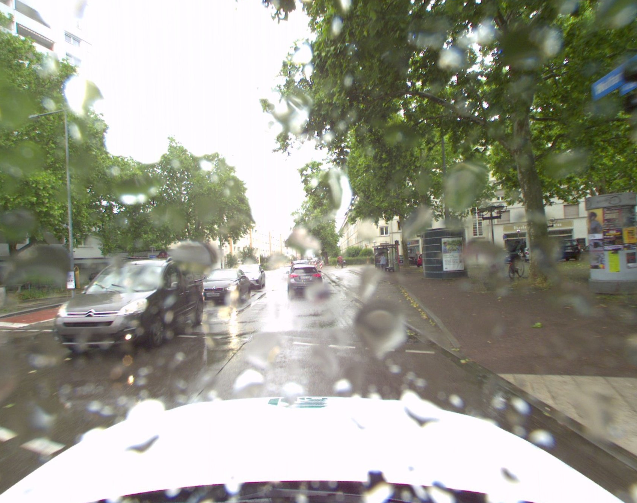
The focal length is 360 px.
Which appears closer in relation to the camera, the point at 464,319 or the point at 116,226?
the point at 464,319

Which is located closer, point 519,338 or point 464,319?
point 519,338

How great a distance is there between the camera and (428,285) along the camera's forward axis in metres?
17.2

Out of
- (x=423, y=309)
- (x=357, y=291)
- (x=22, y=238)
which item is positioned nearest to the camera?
(x=423, y=309)

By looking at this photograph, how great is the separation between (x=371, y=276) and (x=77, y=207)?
79.6ft

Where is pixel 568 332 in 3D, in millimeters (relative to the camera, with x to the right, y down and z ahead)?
(4324, 1399, 6666)

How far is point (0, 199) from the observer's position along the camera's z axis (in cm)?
1933

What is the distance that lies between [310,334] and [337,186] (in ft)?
77.6

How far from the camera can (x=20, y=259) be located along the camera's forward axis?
40159mm

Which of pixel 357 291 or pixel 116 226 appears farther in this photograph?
pixel 116 226

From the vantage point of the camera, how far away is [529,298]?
11.0 metres

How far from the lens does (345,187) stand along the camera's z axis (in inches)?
1092

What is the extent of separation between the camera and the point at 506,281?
16484 millimetres

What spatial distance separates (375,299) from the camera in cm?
1401

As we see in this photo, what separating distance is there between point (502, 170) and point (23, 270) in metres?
49.2

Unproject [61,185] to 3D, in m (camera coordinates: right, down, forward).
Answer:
(-17.13, -4.36, 23.17)

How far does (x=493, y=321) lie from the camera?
7.74m

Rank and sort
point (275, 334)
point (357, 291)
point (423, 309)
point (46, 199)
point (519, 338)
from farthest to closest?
1. point (46, 199)
2. point (357, 291)
3. point (423, 309)
4. point (275, 334)
5. point (519, 338)

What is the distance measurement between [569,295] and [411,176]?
13.3m

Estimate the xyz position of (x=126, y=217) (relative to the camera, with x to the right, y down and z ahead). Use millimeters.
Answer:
(-24572, -4323, 44978)

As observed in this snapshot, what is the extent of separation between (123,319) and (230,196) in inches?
1546

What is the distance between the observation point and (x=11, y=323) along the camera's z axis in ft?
36.8

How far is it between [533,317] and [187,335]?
7.33m
